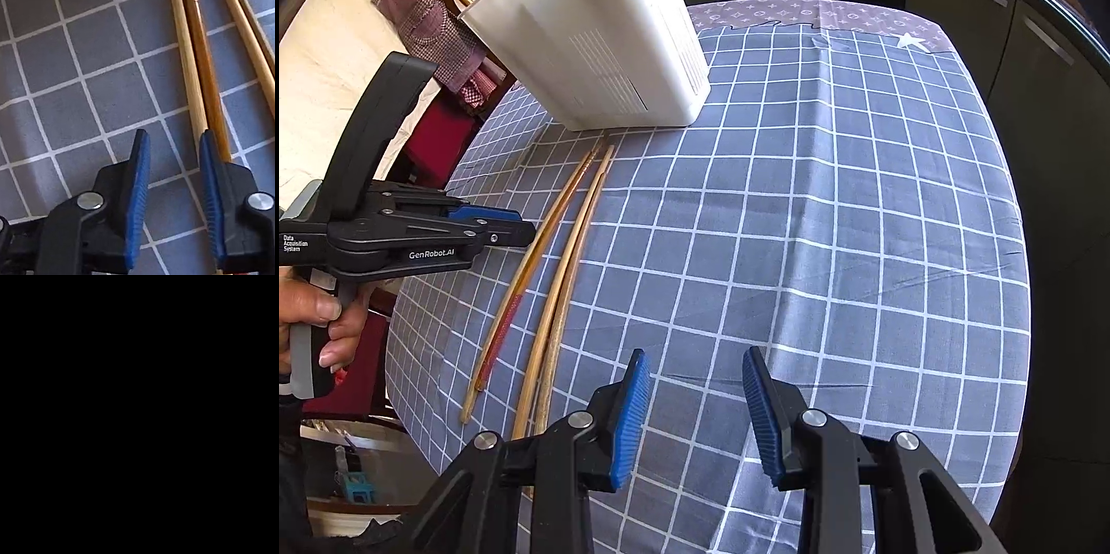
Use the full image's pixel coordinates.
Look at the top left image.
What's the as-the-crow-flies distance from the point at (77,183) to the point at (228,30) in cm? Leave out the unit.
9.6

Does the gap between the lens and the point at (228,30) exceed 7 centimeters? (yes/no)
yes

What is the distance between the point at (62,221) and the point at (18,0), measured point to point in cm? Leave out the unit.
11.0

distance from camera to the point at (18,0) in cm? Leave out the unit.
13.9

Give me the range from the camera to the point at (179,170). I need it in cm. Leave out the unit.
14.1

